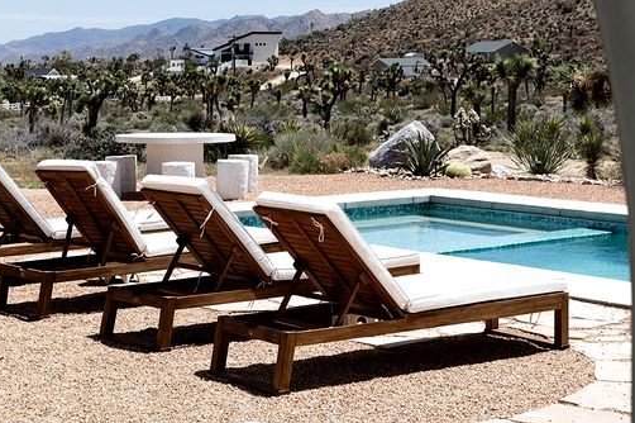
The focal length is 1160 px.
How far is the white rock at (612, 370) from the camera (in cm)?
629.3
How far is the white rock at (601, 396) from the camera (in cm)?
574.2
